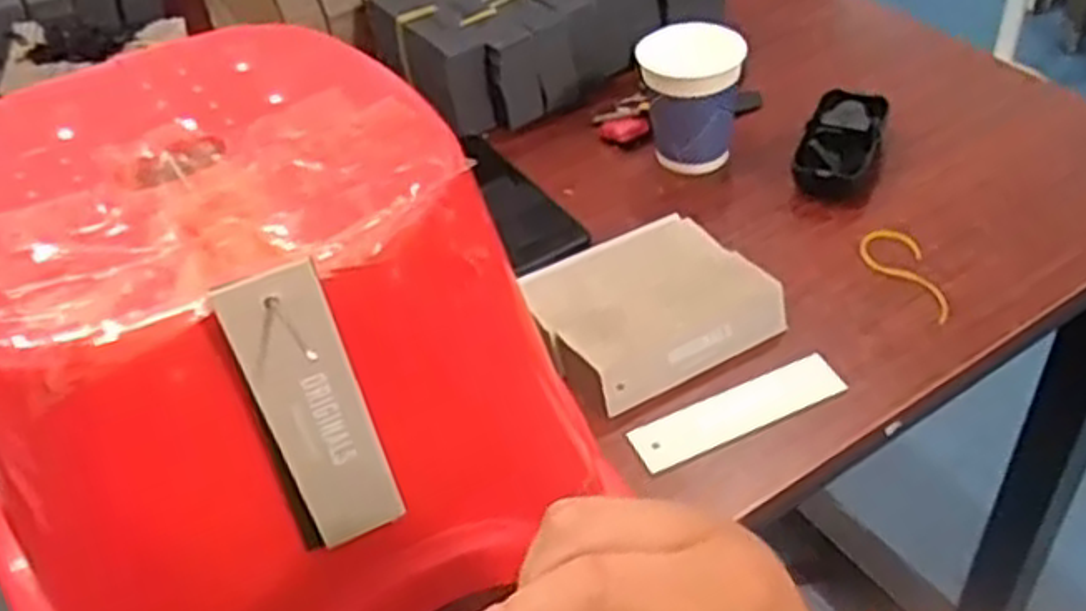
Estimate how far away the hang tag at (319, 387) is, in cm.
36.3
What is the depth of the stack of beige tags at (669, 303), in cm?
63.2
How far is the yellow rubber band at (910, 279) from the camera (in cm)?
66.9
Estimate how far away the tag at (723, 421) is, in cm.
58.9
